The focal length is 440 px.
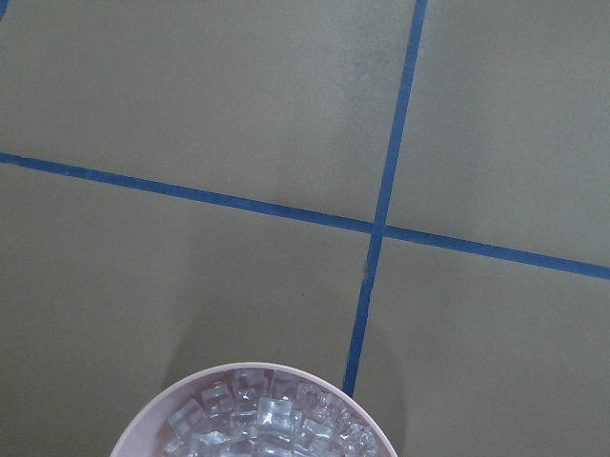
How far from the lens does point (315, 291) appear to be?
0.380 meters

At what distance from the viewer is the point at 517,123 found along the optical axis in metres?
0.388

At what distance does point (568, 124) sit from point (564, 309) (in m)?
0.161

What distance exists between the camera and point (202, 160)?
15.80 inches

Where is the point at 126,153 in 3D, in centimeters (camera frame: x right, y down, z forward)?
(-16.6, -6.8, 40.7)

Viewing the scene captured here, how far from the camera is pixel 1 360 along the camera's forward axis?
0.390m

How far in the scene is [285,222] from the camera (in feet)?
1.278

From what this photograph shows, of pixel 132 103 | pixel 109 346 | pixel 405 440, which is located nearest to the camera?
pixel 405 440

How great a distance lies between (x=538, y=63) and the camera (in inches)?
15.48

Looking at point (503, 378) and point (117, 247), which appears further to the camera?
point (117, 247)

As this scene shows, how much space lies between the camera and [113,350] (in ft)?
1.262

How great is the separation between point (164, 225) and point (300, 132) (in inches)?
5.84

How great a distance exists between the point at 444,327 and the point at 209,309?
0.661 ft

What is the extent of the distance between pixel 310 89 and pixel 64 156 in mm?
237

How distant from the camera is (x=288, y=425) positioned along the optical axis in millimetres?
300

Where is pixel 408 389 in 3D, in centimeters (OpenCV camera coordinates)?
(8.5, 13.5, 36.6)

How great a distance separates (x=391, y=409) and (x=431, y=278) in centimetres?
11.4

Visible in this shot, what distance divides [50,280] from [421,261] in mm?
330

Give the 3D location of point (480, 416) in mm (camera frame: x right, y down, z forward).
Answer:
(143, 155, 360)

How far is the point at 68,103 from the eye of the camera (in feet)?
1.366

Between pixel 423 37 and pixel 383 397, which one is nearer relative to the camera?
pixel 383 397

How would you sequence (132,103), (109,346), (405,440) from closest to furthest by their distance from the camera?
(405,440) → (109,346) → (132,103)

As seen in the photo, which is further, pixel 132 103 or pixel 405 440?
pixel 132 103
